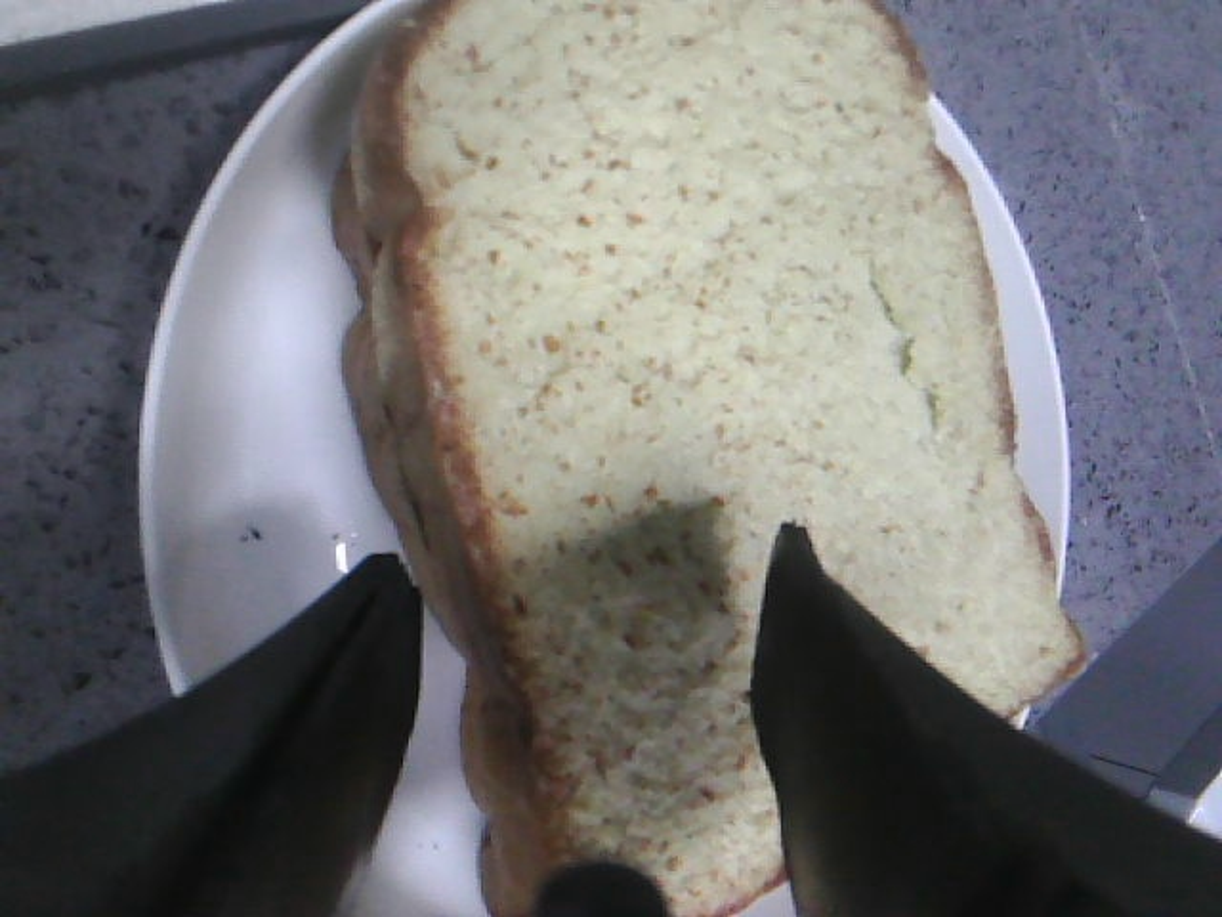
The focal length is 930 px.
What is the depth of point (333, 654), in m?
0.091
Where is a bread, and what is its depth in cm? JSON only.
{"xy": [659, 243], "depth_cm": 13.6}
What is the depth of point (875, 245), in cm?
15.7
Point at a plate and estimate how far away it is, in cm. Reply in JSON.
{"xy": [260, 507], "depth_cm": 14.3}
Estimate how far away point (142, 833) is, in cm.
6.1
